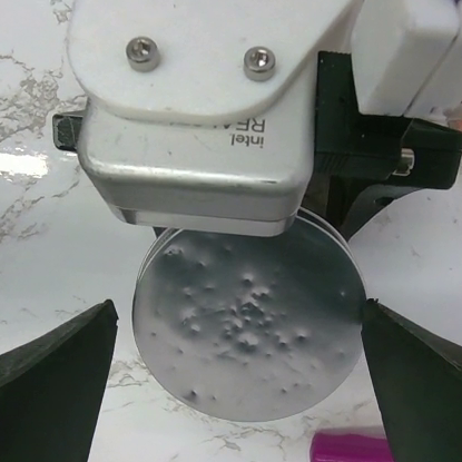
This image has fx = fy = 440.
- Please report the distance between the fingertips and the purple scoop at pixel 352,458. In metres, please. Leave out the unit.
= 0.165
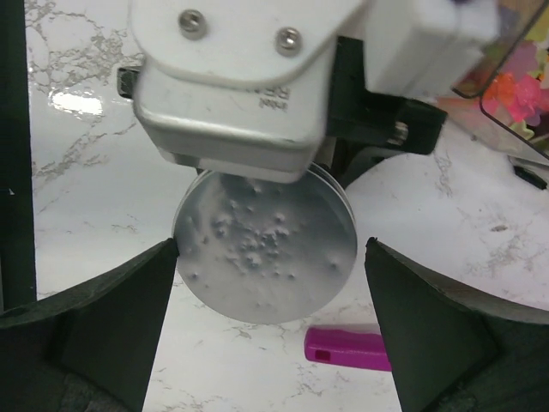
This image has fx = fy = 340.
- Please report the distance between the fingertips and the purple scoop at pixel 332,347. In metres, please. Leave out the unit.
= 0.159
